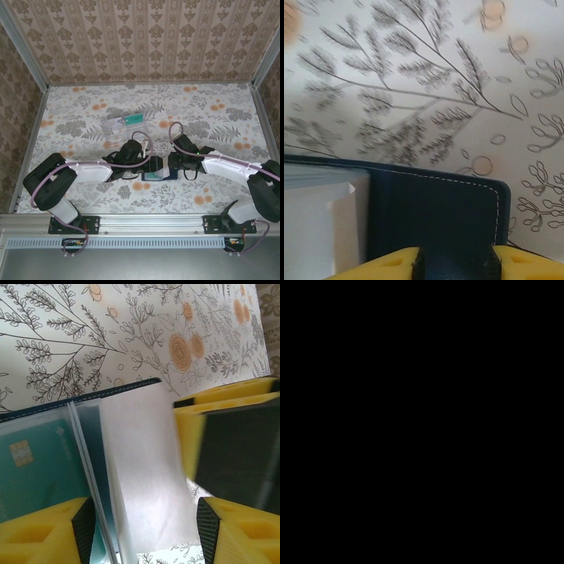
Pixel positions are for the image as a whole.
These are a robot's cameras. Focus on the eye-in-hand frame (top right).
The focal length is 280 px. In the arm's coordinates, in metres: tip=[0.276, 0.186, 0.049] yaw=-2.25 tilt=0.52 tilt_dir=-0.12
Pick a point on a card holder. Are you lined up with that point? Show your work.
Card holder: at (437, 210)
Going straight down, the gripper lands at: (476, 233)
Error right in the picture ≈ -0.019 m
Error up in the picture ≈ 0.009 m
Picture right, in the arm's axes = (cos(yaw), sin(yaw)) = (cos(-2.25), sin(-2.25)) = (-0.628, -0.778)
Picture up, in the arm's axes = (-sin(yaw), cos(yaw)) = (0.778, -0.628)
Move = error right × picture right + error up × picture up = -0.019 × (-0.628, -0.778) + 0.009 × (0.778, -0.628) = (0.019, 0.009) m
Goal = tip + move = (0.276, 0.186) + (0.019, 0.009) = (0.295, 0.195) m
Distance to move = √(0.019² + 0.009²) = 0.021 m
Lined up (within 0.02 m)? 0.021 ≥ 0.02, so no
